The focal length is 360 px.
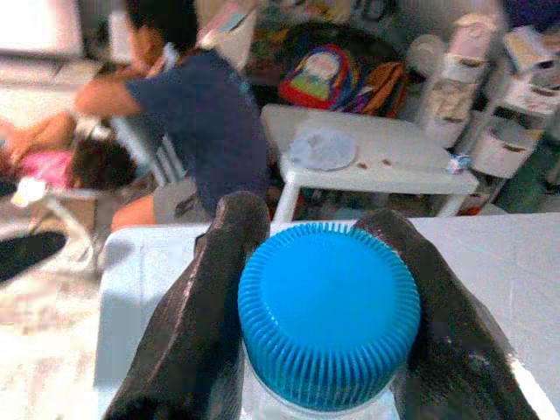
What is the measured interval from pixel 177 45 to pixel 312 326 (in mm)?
1009

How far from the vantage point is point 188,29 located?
93.8cm

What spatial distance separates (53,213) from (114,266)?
1159mm

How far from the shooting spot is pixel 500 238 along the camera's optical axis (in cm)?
49.2

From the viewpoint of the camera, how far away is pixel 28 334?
3.136 ft

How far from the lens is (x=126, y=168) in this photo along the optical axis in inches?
41.81

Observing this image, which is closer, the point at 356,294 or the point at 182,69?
the point at 356,294

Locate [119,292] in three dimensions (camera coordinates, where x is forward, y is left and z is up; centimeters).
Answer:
(28.4, 12.8, -7.0)

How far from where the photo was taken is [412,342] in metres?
0.061

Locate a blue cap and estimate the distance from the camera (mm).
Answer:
(327, 315), 59 mm

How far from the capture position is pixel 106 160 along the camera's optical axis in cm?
104.7

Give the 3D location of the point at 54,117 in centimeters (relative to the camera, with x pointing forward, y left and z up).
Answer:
(123.6, 78.4, 30.7)

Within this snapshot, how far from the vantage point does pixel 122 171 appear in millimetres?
1054

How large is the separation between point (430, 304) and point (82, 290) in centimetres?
121.8

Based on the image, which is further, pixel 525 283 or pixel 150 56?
pixel 150 56

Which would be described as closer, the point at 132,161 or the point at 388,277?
the point at 388,277

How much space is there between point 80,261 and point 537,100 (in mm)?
1745

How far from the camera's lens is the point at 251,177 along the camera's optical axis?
102.0cm
